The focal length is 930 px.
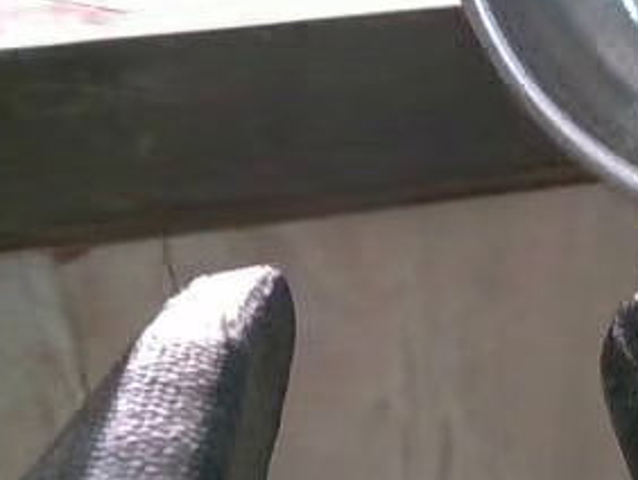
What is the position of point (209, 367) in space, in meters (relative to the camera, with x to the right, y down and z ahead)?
(-0.009, 0.010, 0.075)

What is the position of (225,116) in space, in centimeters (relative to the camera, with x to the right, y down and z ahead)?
(-3.9, -5.1, 39.2)

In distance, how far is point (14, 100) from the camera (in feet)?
1.238

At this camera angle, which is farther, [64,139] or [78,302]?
[78,302]

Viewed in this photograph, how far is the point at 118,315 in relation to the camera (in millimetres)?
461

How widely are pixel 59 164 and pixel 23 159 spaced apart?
14 millimetres

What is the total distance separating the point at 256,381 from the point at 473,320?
0.419m

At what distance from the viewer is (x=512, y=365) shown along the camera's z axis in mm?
511

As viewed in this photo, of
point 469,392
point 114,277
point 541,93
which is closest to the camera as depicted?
point 541,93

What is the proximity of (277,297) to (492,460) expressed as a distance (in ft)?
1.593

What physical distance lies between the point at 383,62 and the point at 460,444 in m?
0.253

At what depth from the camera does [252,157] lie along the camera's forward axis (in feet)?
1.325

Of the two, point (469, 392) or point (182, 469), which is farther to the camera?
point (469, 392)

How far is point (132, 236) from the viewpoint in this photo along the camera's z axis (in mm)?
424

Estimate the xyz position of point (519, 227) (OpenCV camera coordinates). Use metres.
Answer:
(0.100, -0.006, 0.457)

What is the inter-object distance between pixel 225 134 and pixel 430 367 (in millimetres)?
187

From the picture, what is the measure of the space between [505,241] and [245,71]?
16.2 cm

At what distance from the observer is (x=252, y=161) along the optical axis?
0.405m

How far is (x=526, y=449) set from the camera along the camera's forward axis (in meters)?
0.548

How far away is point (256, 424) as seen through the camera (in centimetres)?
8.0

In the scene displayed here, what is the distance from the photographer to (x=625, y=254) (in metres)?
0.477

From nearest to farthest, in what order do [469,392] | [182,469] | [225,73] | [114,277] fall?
[182,469] → [225,73] → [114,277] → [469,392]
